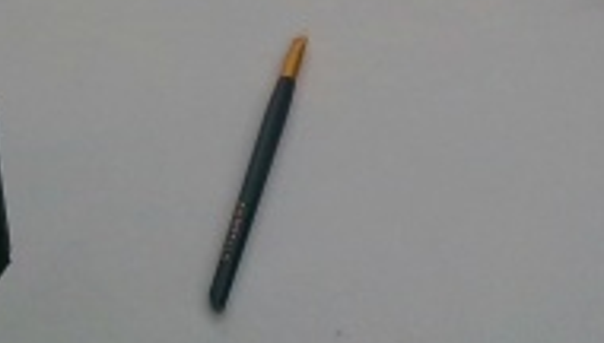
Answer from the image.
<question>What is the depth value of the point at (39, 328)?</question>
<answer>~16.5 centimeters.</answer>
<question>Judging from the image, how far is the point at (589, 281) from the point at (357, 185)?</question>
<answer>~7.8 centimeters.</answer>
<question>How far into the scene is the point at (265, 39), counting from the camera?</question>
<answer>~28.6 centimeters.</answer>
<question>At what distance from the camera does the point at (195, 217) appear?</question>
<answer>~20.3 centimeters.</answer>
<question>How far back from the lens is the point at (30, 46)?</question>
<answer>~24.7 centimeters.</answer>
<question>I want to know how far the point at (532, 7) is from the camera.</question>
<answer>~37.4 centimeters.</answer>
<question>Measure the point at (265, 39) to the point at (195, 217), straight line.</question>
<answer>~10.9 centimeters.</answer>
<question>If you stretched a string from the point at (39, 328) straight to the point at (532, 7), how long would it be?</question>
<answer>~30.8 centimeters.</answer>
